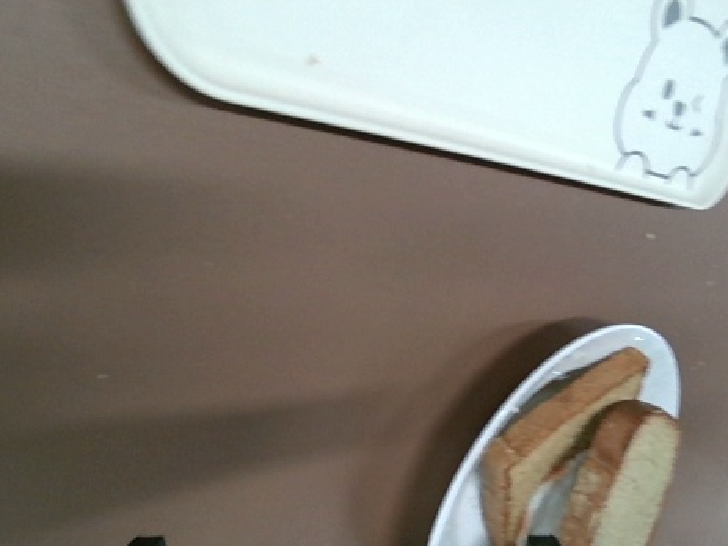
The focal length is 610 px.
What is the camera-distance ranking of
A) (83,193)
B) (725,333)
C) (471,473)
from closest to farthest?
(83,193) → (471,473) → (725,333)

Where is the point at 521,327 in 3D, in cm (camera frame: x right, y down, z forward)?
(8.6, 3.0, 32.8)

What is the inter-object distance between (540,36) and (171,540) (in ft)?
0.862

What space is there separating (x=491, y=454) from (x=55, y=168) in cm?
22.7

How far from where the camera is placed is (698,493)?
0.568m

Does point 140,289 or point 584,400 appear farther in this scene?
point 584,400

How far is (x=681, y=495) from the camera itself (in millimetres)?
544

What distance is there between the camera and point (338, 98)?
224 mm

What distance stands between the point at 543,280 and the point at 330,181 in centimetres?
14.9

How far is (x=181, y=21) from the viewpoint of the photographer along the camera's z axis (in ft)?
0.610

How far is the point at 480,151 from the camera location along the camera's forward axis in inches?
10.48

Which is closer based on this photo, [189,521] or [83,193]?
[83,193]

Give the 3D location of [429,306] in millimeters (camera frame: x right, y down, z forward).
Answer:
(30, 16, 282)

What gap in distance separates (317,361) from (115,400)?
0.081 meters

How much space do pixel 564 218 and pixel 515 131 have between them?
2.62 inches

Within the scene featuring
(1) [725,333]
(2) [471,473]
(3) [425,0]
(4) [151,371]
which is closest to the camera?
(4) [151,371]

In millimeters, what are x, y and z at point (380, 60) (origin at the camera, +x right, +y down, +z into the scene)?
(6, -78, 229)

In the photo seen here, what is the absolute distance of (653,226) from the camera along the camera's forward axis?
0.376m

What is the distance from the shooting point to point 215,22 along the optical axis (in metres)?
0.192

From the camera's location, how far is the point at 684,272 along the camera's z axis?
41.7cm

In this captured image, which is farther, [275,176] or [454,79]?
[454,79]

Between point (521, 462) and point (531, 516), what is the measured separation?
0.186ft

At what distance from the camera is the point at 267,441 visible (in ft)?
0.821
